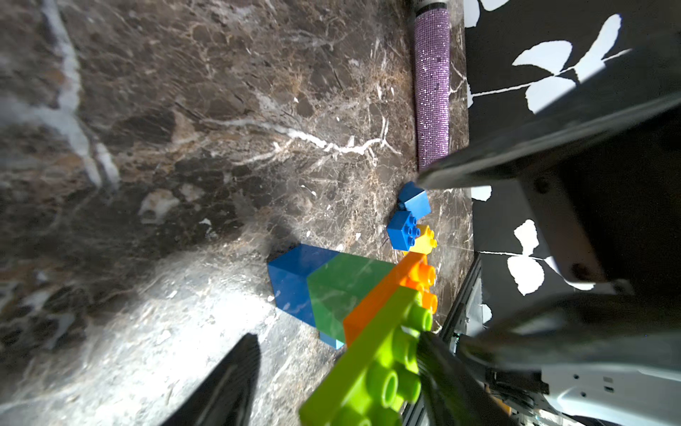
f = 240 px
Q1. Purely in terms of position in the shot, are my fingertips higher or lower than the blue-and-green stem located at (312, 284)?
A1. lower

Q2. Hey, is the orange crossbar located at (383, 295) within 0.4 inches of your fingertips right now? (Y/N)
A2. N

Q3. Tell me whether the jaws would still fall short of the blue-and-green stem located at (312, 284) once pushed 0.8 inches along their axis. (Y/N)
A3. Y

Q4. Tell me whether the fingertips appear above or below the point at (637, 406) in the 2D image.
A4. above

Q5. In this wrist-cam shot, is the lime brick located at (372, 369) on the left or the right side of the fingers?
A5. right

